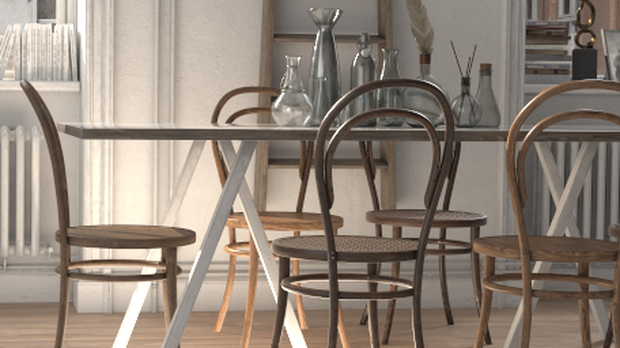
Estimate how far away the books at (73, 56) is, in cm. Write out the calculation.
Endpoints: (72, 25), (74, 80)
True span ≈ 23.8 cm
Span in the image = √((74 - 72)² + (80 - 25)²) = 55 px
Focal length ≈ 1210 px
Distance = focal length × true span / span in the image = 1210 × 23.8 / 55 = 523.6 cm
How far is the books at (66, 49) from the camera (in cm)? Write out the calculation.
Endpoints: (67, 24), (68, 81)
True span ≈ 24.7 cm
Span in the image = √((68 - 67)² + (81 - 24)²) = 57 px
Distance = focal length × true span / span in the image = 1210 × 24.7 / 57 = 524.3 cm
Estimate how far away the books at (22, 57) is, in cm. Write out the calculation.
Endpoints: (21, 34), (21, 80)
True span ≈ 20.0 cm
Span in the image = 80 - 34 = 46 px
Distance = focal length × true span / span in the image = 1210 × 20.0 / 46 = 526.1 cm
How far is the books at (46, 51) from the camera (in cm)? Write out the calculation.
Endpoints: (48, 22), (43, 79)
True span ≈ 24.6 cm
Span in the image = √((48 - 43)² + (79 - 22)²) = 57 px
Distance = focal length × true span / span in the image = 1210 × 24.6 / 57 = 522.2 cm
